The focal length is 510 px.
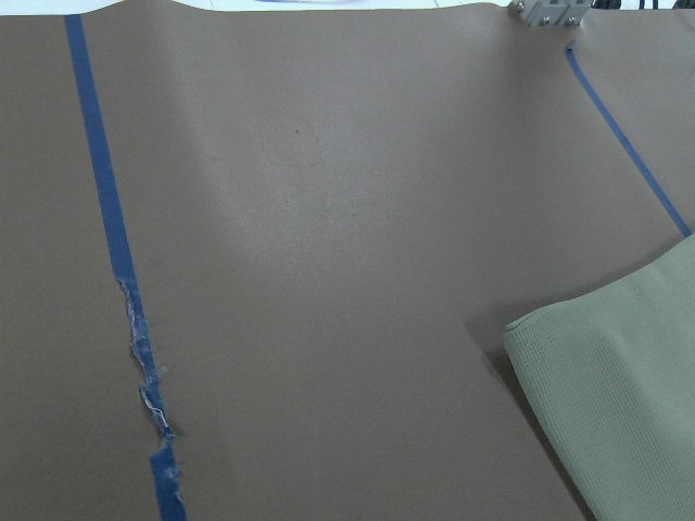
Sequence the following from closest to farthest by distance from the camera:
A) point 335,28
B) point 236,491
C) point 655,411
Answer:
point 236,491 → point 655,411 → point 335,28

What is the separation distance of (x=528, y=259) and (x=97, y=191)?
26.6cm

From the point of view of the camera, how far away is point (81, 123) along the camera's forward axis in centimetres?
29.5

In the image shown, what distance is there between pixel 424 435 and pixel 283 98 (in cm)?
23.3

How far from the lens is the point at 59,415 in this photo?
0.223 meters

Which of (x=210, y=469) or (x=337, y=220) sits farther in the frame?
(x=337, y=220)

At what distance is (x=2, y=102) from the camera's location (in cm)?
28.7

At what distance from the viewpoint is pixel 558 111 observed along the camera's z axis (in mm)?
417

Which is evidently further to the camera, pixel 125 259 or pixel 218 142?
pixel 218 142

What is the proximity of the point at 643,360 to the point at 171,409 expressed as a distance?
0.925ft

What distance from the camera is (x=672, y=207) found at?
39.9cm

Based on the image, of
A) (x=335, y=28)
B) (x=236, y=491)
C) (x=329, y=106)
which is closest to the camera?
(x=236, y=491)

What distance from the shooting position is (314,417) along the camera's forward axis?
252 mm

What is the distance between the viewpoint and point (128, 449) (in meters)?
0.224

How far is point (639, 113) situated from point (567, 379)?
0.927ft

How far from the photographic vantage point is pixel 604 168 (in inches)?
15.69

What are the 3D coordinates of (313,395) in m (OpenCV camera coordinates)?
(-0.018, 0.067, 0.256)

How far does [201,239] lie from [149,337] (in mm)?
61

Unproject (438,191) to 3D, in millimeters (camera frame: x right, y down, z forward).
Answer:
(61, -49, 342)

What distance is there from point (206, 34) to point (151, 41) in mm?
38

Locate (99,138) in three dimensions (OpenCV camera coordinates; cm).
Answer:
(-14.4, -7.3, 29.3)

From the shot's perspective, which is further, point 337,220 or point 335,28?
point 335,28

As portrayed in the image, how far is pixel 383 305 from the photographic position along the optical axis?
0.291 meters
